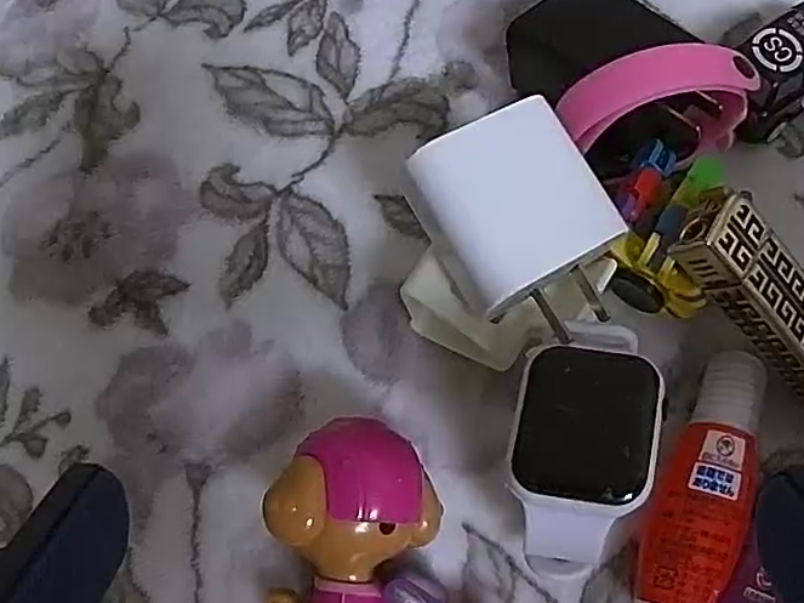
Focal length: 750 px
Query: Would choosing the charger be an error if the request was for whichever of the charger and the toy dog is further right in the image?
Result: No.
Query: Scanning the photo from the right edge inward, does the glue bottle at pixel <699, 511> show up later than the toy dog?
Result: No.
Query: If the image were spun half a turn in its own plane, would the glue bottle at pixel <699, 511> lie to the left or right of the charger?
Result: Left.
